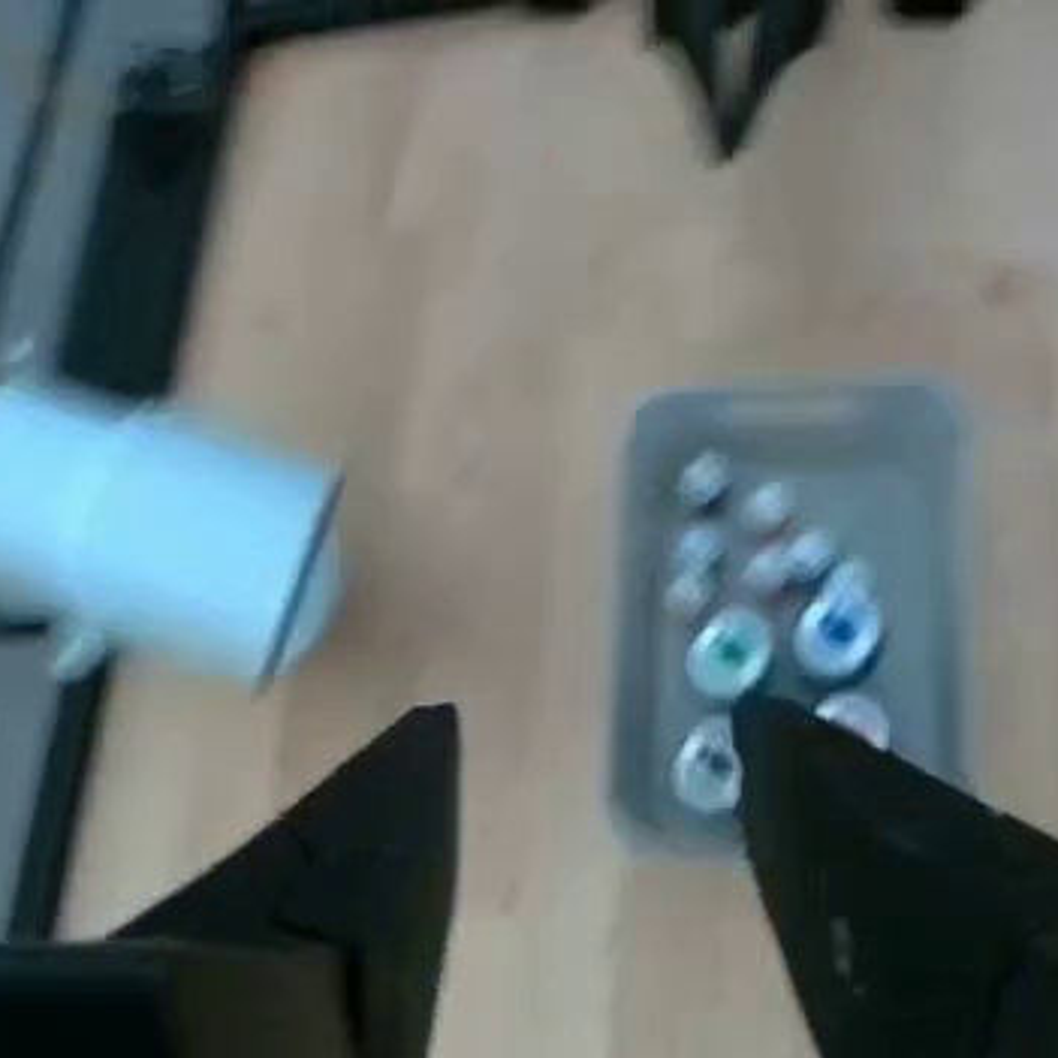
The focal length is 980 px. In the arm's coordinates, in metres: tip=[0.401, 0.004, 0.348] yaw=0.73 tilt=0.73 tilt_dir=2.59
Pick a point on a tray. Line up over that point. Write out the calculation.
Tray: pixel (649, 604)
Spot straight below the gripper: (727, 859)
Gap right in the image ≈ -0.025 m
Gap up in the image ≈ 0.111 m
Image right, in the arm's axes = (cos(yaw), sin(yaw)) = (cos(0.73), sin(0.73)) = (0.745, 0.667)
Image up, in the arm's axes = (-sin(yaw), cos(yaw)) = (-0.667, 0.745)
Move = gap right × image right + gap up × image up = -0.025 × (0.745, 0.667) + 0.111 × (-0.667, 0.745) = (-0.093, 0.066) m
Target = tip + move = (0.401, 0.004) + (-0.093, 0.066) = (0.308, 0.070) m
Distance to move = √((-0.093)² + 0.066²) = 0.114 m
Lined up before the move (within 0.02 m)? 0.114 ≥ 0.02, so no
